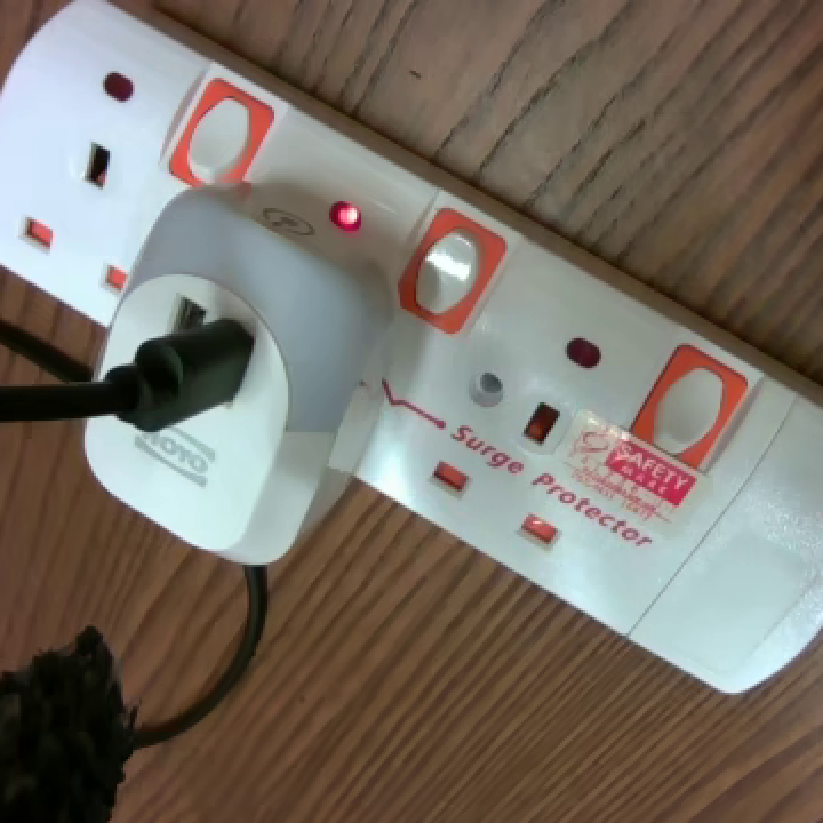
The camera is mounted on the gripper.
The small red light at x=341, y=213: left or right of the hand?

Left.

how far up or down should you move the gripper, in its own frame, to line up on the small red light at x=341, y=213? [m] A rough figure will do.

Up 0.05 metres.

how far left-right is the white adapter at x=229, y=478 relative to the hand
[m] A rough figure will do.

Left 0.05 metres.

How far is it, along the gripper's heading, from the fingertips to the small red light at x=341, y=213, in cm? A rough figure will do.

8 centimetres.

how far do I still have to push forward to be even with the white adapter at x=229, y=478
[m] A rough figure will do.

0.04 metres.

